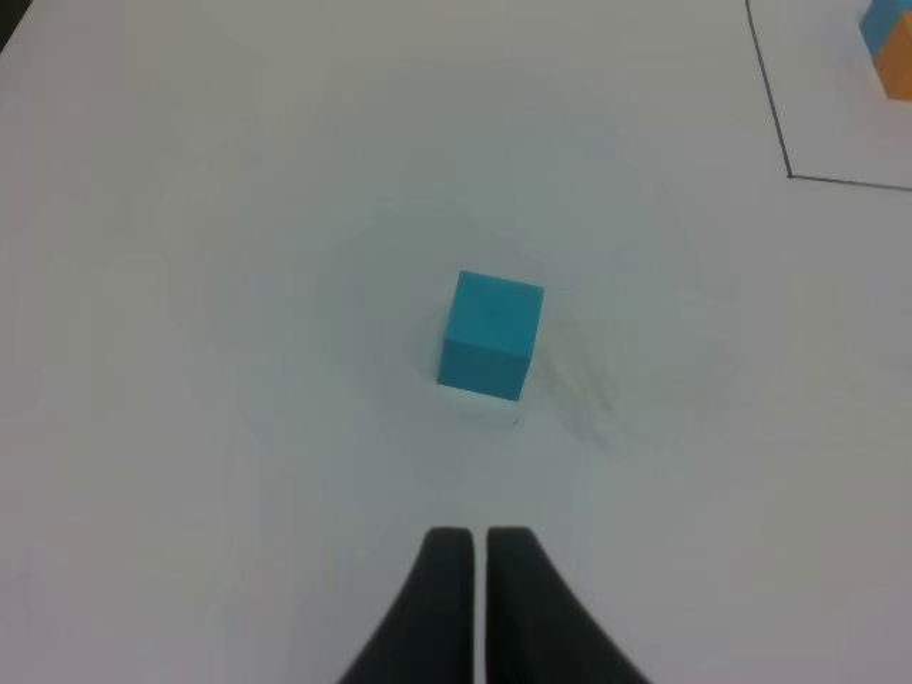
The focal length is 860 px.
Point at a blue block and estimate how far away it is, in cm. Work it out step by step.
Location: (489, 341)
Edge pixels: (478, 392), (503, 280)
Span in pixels = √((503 − 478)² + (392 − 280)²) = 115 px
Physical span ≈ 5.4 cm
Distance from the camera = focal length × physical span / span in pixels = 860 × 5.4 / 115 = 40.4 cm
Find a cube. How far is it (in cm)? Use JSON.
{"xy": [881, 27], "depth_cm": 60.0}
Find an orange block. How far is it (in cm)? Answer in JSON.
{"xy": [894, 57], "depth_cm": 58.0}
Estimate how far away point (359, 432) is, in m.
0.393
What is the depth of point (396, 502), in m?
0.376
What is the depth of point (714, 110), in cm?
54.8
